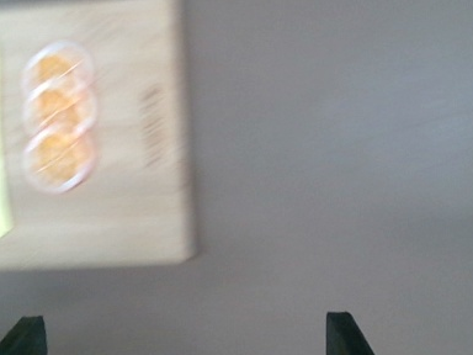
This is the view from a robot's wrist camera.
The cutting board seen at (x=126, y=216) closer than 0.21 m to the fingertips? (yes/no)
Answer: no
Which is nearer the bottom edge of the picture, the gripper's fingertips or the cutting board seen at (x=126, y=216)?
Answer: the gripper's fingertips
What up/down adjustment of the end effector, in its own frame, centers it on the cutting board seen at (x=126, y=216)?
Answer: down by 0.030 m
